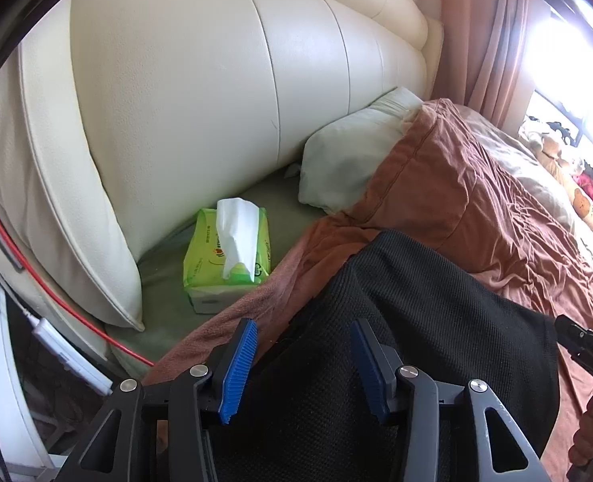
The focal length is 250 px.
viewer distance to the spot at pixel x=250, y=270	22.4 centimetres.
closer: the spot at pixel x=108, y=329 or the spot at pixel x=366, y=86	The spot at pixel x=108, y=329.
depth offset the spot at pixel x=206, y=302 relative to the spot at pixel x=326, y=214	-15.5 centimetres.
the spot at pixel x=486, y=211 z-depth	30.4 centimetres.
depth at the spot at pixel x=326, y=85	35.6 centimetres.
